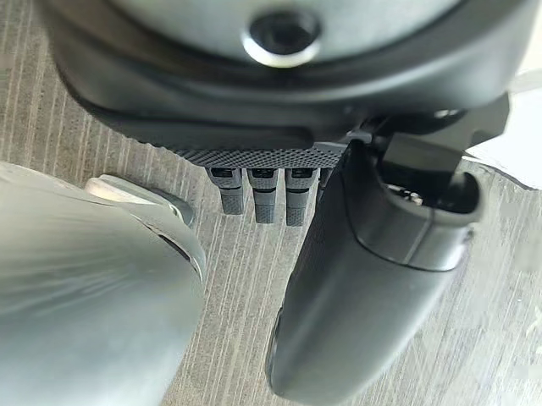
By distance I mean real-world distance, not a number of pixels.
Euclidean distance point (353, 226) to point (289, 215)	124 millimetres
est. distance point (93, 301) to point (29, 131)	593 millimetres
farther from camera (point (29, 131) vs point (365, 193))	Point (29, 131)
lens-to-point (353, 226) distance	60 millimetres
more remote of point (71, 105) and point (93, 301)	Point (71, 105)
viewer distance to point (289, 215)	184 millimetres
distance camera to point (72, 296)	134 millimetres
